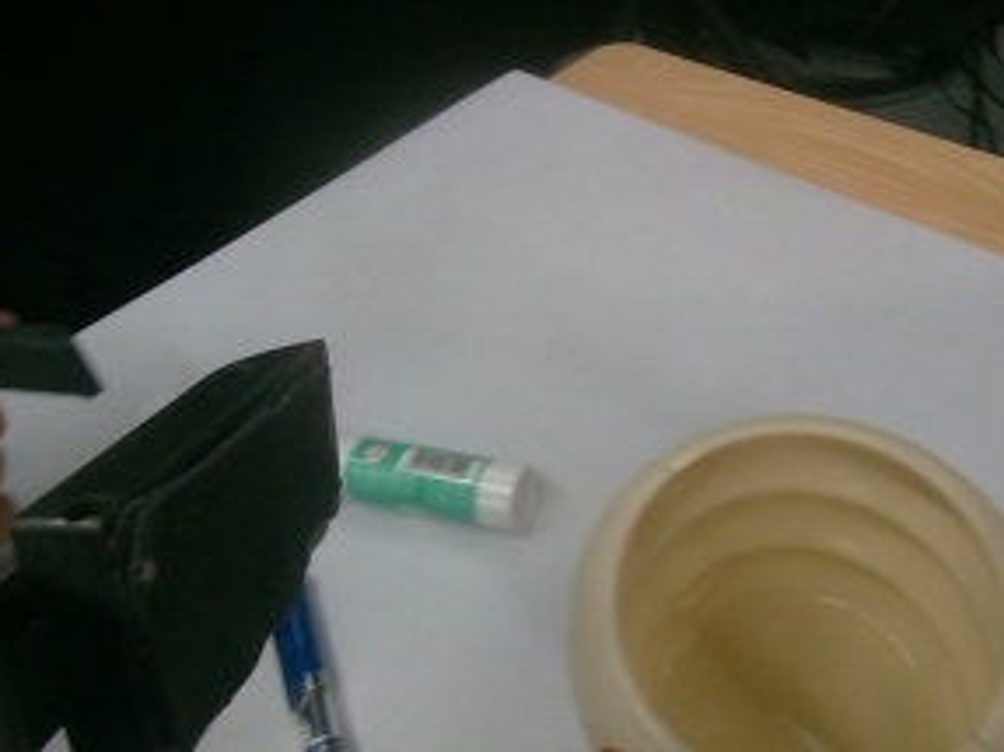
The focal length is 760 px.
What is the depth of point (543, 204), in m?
0.428
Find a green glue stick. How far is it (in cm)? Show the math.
Location: (470, 487)
Edge pixels: (429, 511), (441, 450)
Size in pixels = √((441 − 429)² + (511 − 450)²) = 62 px
Real size ≈ 2.3 cm
Distance = focal length × real size ÷ size in pixels = 760 × 2.3 ÷ 62 = 28.2 cm
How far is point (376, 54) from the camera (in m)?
1.037
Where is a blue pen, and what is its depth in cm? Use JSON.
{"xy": [309, 687], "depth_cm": 25.2}
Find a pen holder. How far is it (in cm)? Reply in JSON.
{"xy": [876, 589], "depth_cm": 21.1}
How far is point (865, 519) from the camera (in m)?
0.194
